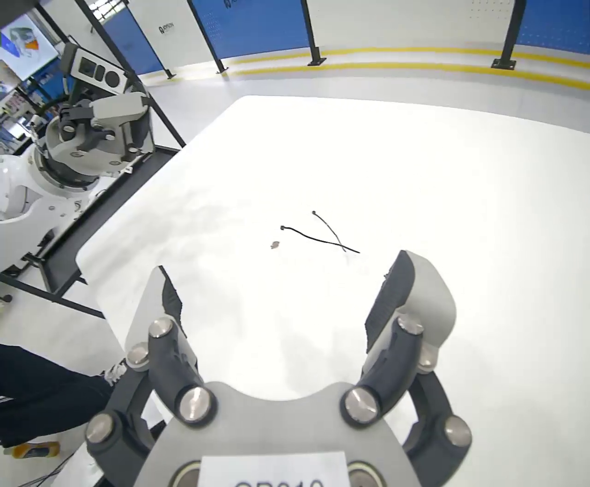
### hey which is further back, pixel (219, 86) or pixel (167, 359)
pixel (219, 86)

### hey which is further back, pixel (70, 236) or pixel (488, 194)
pixel (70, 236)

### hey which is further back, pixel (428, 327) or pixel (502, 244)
pixel (502, 244)

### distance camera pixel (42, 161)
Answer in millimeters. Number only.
233

